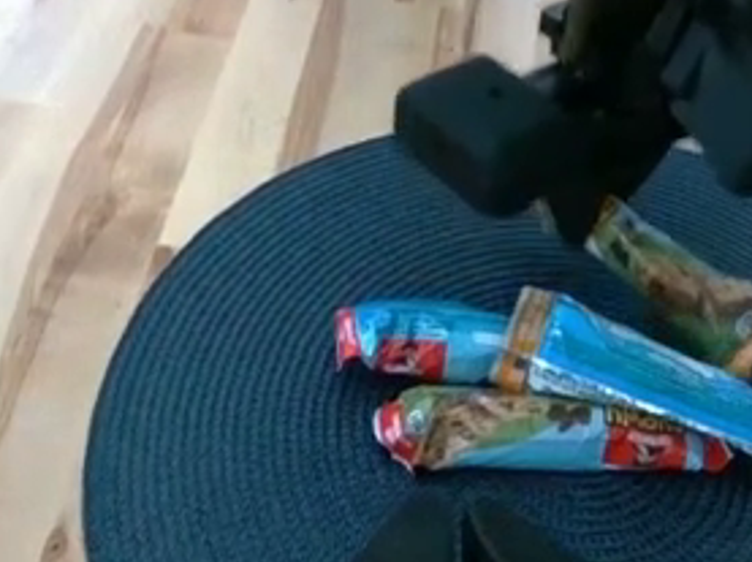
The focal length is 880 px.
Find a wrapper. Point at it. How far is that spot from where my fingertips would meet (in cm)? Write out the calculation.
Where the fingertips would meet: pixel (455, 528), depth ≈ 11.0 cm
Wrapper: pixel (449, 424), depth ≈ 33.0 cm
Ahead = object depth - fingertip depth = 33.0 - 11.0 = 22.0 cm
Right of the fingertips ≈ 1.8 cm
Down from the fingertips ≈ 0.0 cm
Straight-line distance = √(ahead² + right² + down²) = √(22.0² + 1.8² + 0.0²) = 22.1 cm
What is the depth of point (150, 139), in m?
0.453
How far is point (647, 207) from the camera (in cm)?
43.1
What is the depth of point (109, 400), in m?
0.351
